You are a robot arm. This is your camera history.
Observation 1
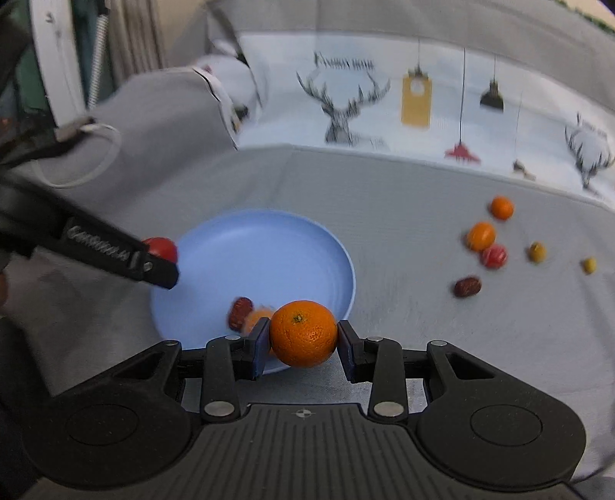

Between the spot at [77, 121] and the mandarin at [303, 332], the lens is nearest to the mandarin at [303, 332].
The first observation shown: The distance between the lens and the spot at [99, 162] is 25.3 cm.
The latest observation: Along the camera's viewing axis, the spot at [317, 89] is 52.7 cm out.
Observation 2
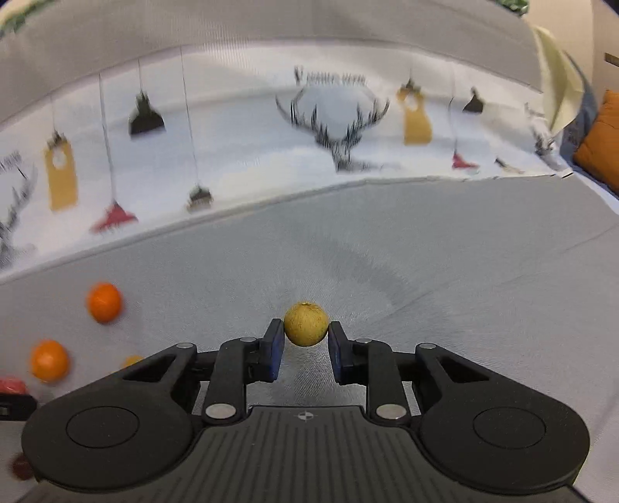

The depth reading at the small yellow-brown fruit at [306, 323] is 13.2 cm.
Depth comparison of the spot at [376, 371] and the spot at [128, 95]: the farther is the spot at [128, 95].
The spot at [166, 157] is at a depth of 37.6 cm.
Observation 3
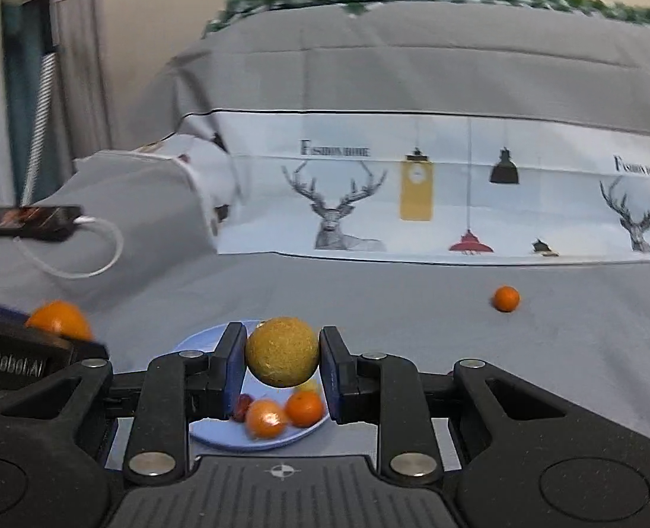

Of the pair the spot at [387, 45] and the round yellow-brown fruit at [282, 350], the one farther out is the spot at [387, 45].
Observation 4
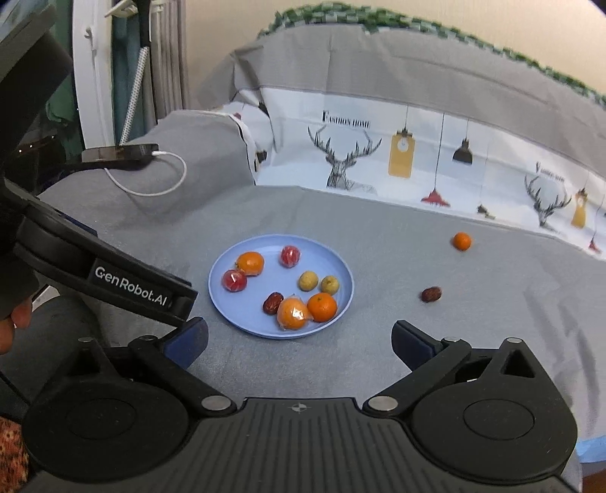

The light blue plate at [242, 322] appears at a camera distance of 34.6 cm.
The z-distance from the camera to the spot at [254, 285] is 39.7 cm.
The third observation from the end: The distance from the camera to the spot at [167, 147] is 37.2 cm.
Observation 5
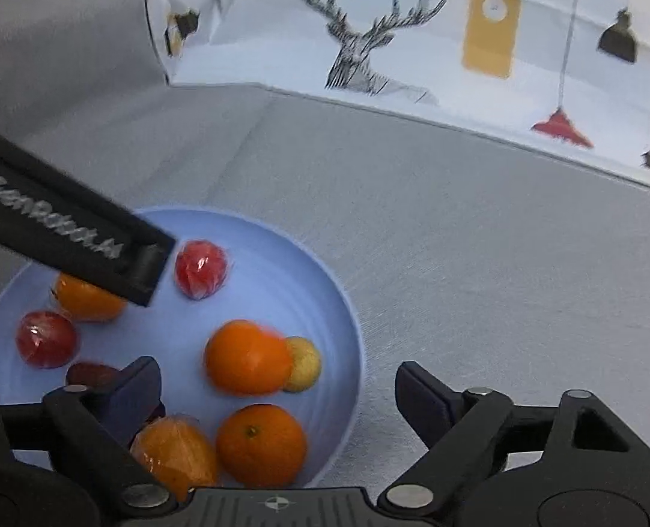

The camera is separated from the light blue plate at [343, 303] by 23.0 cm.
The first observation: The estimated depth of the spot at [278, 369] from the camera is 20.6 cm.
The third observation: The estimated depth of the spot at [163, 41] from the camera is 99.4 cm.
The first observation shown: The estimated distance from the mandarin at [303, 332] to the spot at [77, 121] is 38.1 cm.
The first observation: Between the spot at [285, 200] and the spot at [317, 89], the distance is 30.6 cm.
